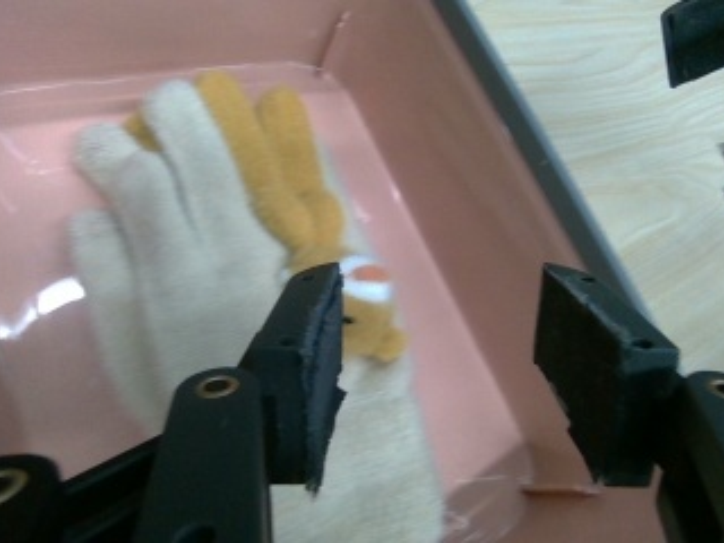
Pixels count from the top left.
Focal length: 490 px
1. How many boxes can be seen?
One box
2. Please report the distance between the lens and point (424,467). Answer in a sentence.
Point (424,467) has a depth from the camera of 16.5 centimetres.
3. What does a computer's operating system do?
It manages the computer's hardware and lets other programs run.
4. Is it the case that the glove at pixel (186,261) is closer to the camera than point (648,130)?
Yes
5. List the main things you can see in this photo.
Knitted gloves in a pink box, black gripper parts and a light wood-grain surface.
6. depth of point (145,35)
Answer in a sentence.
Point (145,35) sits 21.4 centimetres from the camera.
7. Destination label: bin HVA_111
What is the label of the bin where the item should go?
HVA_111
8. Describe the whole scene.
A black gripper is held open over a pink-lined box with soft off-white and mustard-yellow knitwear inside. The knitwear has a small animal-like decoration on it. A pale surface with a wood-grain pattern is visible outside the box.
